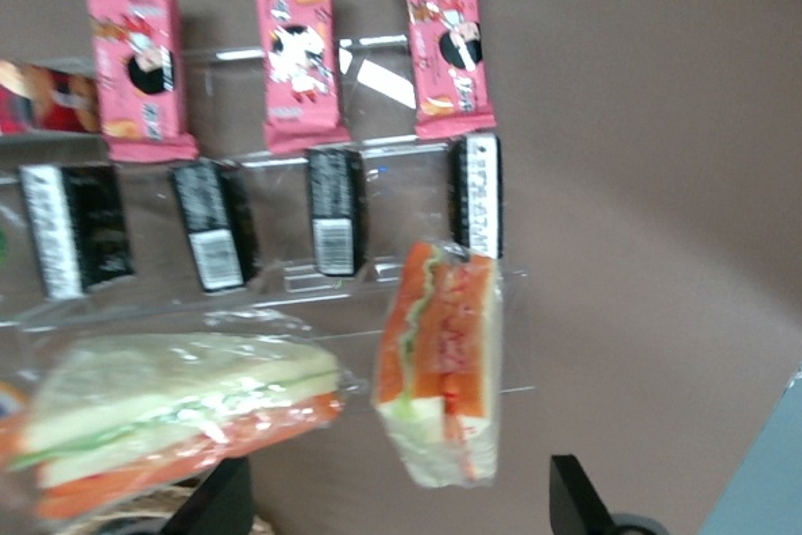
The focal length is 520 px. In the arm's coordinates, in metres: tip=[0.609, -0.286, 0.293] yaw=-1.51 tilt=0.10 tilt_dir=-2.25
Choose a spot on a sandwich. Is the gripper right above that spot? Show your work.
Sandwich: pixel (439, 355)
Going straight down, the gripper lands at: (404, 395)
Gap right in the picture ≈ 0.016 m
Gap up in the picture ≈ 0.009 m
Picture right, in the arm's axes = (cos(yaw), sin(yaw)) = (cos(-1.51), sin(-1.51)) = (0.061, -0.998)
Picture up, in the arm's axes = (-sin(yaw), cos(yaw)) = (0.998, 0.061)
Move = gap right · picture right + gap up · picture up = 0.016 · (0.061, -0.998) + 0.009 · (0.998, 0.061) = (0.010, -0.015) m
Target = tip + move = (0.609, -0.286) + (0.010, -0.015) = (0.619, -0.301) m
Length of the move = √(0.010² + (-0.015)²) = 0.018 m
Lined up (within 0.02 m)? 0.018 < 0.02, so yes
